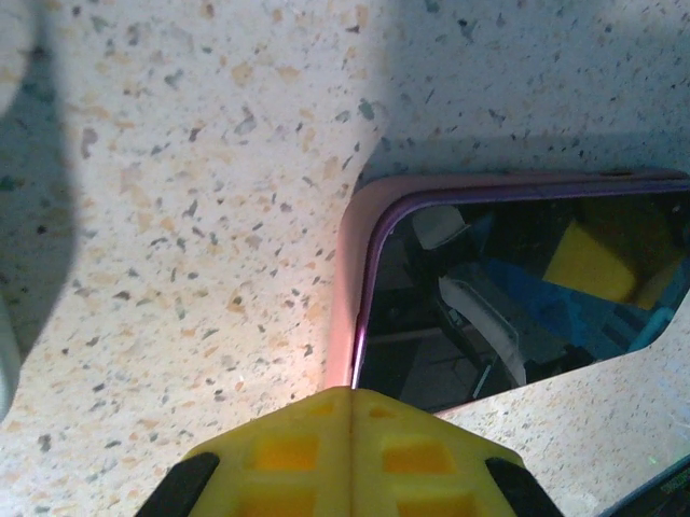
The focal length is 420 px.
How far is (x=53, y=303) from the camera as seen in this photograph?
0.251ft

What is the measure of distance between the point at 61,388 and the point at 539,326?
0.411 feet

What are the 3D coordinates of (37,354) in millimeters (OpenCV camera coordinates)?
(-58, 18, 78)

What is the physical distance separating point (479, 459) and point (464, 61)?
86 millimetres

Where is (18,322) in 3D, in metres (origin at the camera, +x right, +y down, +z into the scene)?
(-0.059, 0.012, 0.075)

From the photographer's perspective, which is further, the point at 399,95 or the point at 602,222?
the point at 602,222

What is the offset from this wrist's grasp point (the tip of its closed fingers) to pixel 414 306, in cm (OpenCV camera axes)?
(1.5, -2.3, 0.8)

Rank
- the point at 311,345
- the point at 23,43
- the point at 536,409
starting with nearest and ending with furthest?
the point at 23,43, the point at 311,345, the point at 536,409

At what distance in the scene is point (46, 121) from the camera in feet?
0.217

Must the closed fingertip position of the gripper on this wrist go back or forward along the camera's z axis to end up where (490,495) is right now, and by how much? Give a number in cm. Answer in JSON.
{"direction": "back", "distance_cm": 3.9}

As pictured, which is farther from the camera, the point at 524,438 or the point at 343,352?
the point at 524,438

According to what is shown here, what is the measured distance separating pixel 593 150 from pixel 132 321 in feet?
0.469

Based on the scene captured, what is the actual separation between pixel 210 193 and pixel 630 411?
0.274 m

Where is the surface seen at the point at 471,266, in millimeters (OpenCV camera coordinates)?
(32, 2, 104)

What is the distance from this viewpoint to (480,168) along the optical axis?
0.377 ft

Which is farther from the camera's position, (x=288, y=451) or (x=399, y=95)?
(x=399, y=95)

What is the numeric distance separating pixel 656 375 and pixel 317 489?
266 mm

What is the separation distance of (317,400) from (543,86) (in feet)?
0.334

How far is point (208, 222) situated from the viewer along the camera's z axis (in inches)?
3.34

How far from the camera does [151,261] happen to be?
0.082 meters

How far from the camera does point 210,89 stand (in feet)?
0.249

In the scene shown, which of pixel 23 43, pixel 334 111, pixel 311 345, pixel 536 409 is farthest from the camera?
pixel 536 409

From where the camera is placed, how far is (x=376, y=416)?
76mm

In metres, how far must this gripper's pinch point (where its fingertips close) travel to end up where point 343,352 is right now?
0.015

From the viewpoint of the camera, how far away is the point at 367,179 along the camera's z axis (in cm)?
9.9

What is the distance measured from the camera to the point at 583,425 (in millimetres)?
218

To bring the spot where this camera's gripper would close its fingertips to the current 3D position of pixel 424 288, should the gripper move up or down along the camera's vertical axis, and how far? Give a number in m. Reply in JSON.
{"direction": "up", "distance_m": 0.027}
